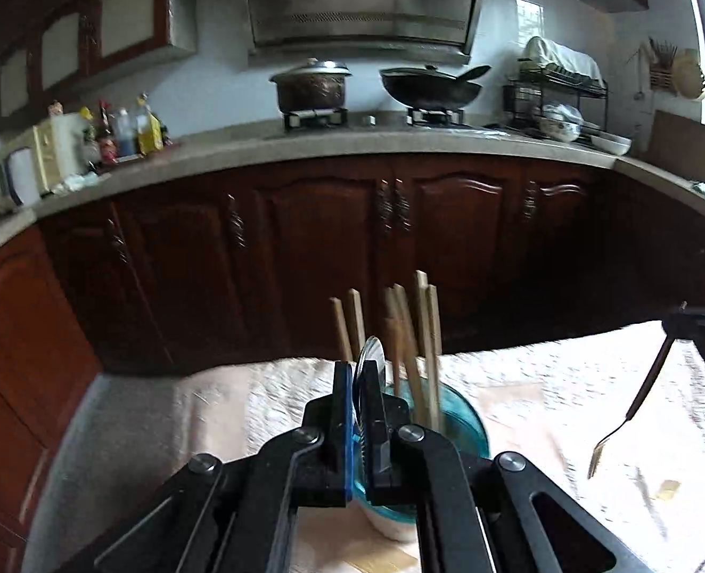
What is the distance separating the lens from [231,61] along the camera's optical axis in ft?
3.314

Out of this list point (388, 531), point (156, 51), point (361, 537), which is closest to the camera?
point (388, 531)

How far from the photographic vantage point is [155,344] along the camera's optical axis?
0.999 m

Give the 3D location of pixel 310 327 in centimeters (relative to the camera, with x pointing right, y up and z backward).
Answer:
(-13.2, -12.8, -101.5)

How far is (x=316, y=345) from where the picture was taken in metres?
1.060

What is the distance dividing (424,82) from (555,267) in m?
0.736

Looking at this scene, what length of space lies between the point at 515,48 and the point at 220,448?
165.7cm

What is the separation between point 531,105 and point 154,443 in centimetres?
191.4

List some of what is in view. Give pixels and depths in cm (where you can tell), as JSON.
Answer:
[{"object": "black wok", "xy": [430, 86], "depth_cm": 80.7}, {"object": "lidded pot", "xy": [310, 86], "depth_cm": 78.9}, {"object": "pale stone counter", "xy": [350, 145], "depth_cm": 72.0}, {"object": "cream microwave", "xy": [36, 161]}, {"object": "steel range hood", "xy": [361, 22], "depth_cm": 91.8}]

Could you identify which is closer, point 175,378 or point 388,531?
point 388,531

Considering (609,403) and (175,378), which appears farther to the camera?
(175,378)

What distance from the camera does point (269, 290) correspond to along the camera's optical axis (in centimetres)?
93.3

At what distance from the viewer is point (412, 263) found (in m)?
0.923

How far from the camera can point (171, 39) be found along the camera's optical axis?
0.725 metres

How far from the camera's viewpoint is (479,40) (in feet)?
3.310

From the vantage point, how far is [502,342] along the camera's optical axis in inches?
44.11

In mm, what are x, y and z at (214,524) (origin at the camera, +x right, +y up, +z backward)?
(-28, -49, -50)

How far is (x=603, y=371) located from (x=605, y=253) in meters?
0.780
